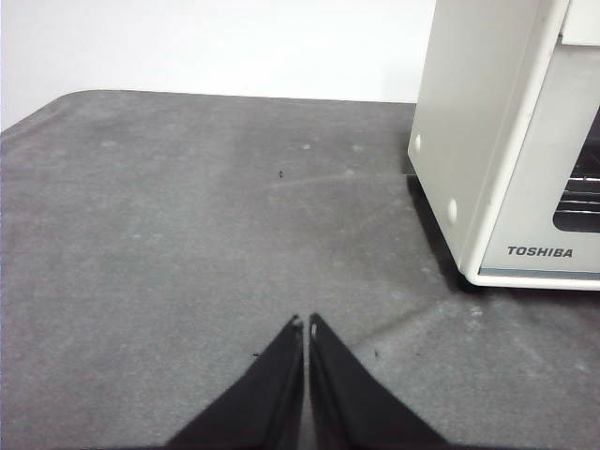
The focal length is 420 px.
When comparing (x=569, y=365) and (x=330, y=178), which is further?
(x=330, y=178)

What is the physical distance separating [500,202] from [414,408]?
0.124 m

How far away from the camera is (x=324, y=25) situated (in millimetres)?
618

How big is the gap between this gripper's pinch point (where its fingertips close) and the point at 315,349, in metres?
0.025

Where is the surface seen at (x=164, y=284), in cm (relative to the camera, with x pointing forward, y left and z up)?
(30.2, 10.1, -4.2)

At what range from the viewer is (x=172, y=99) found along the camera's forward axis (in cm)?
64.4

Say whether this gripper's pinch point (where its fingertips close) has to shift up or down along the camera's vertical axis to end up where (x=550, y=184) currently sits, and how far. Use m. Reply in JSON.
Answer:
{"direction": "up", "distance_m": 0.053}

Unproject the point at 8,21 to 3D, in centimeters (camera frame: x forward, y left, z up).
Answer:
(61.9, 43.7, 30.0)

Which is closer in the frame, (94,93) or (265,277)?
(265,277)

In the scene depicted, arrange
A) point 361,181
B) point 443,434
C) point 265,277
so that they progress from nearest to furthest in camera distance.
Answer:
point 443,434 → point 265,277 → point 361,181

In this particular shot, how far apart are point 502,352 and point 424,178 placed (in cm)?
16.5

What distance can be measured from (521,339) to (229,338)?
0.608 feet

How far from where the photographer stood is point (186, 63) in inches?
25.53

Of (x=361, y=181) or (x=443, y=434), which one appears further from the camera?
(x=361, y=181)

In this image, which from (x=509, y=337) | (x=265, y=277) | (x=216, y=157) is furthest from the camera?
(x=216, y=157)

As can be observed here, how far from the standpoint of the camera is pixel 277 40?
0.630m

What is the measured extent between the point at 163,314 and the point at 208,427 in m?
0.224

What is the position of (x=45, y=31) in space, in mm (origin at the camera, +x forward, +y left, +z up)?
(627, 385, 286)

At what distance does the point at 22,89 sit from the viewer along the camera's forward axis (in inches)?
26.51

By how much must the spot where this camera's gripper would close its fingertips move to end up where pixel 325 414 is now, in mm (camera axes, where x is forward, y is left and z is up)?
(-40, -3, -7)

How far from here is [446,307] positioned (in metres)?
0.295

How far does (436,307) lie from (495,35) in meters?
0.174

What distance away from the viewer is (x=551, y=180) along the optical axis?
0.779 ft

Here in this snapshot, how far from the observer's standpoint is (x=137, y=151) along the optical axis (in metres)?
0.485

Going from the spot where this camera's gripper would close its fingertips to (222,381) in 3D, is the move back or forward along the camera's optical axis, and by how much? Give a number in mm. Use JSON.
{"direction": "forward", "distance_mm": 115}

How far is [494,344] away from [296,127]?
1.285 feet

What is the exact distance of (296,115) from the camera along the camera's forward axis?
0.610 meters
